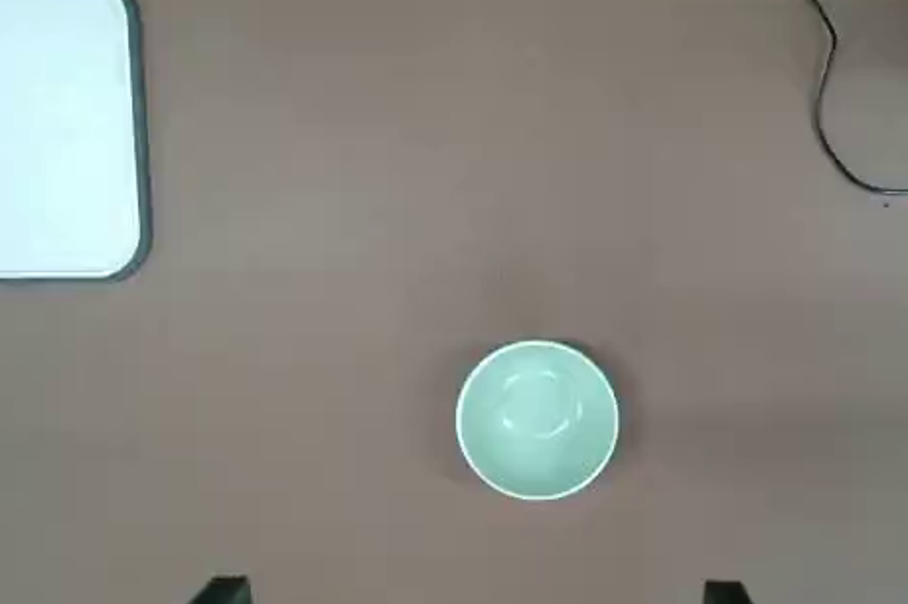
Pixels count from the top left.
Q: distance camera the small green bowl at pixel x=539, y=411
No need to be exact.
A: ~0.61 m.
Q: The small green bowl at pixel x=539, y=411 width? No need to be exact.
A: ~0.12 m.
